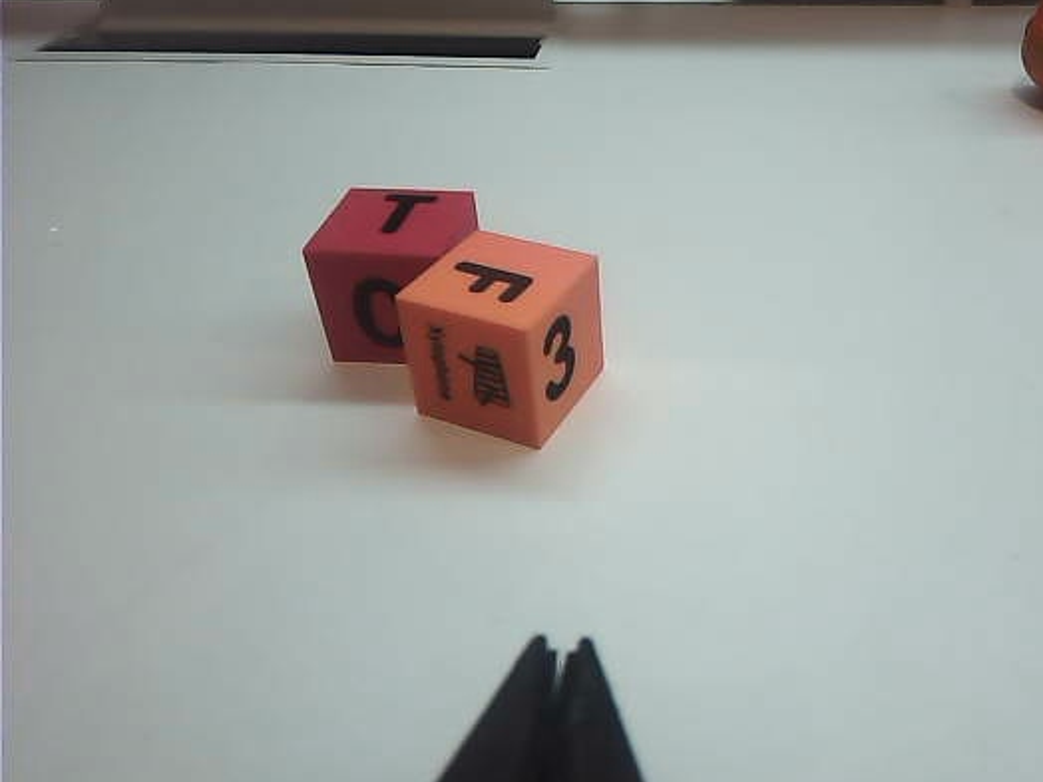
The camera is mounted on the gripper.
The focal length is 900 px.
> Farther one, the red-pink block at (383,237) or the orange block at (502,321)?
red-pink block
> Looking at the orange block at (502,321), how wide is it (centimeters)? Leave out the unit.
7.6
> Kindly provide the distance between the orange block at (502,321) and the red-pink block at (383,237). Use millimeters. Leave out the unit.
75
